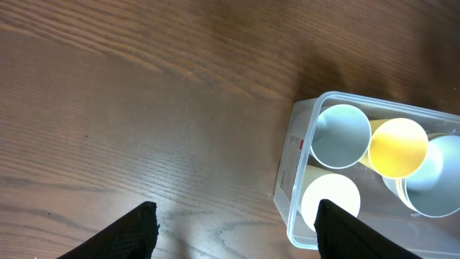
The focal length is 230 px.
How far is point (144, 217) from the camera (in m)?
0.084
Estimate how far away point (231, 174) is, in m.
0.354
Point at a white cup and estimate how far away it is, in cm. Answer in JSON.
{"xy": [341, 142], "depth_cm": 31.4}
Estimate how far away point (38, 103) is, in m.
0.307
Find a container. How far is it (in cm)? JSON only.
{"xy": [427, 234], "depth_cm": 41.6}
